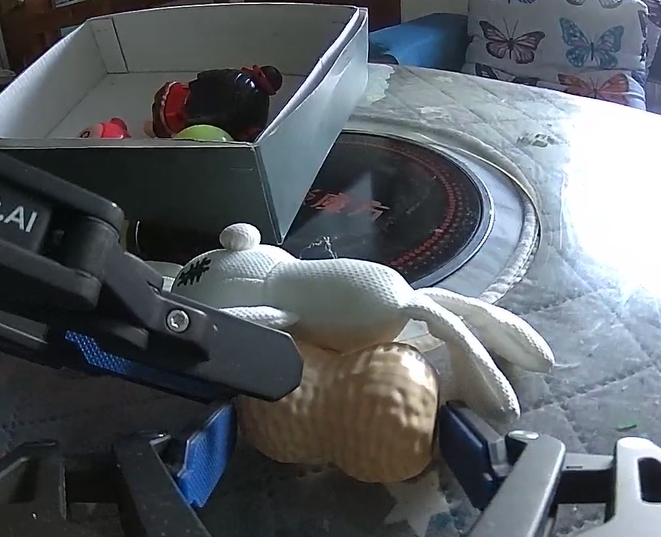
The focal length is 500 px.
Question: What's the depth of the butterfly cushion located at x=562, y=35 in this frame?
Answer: 134.2 cm.

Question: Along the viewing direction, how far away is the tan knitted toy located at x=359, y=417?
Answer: 12.6 cm.

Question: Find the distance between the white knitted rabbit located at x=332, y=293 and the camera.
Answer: 17.4 cm.

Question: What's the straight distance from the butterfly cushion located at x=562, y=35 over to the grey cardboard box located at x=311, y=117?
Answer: 143.7 cm.

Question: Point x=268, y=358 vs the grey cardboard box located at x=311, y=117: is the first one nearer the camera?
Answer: Yes.

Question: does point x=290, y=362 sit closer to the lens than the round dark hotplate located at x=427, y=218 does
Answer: Yes.

